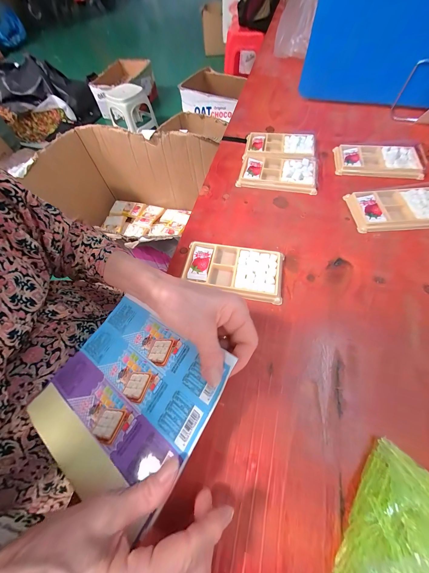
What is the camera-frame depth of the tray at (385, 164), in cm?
37.2
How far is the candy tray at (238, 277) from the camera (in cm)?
28.7
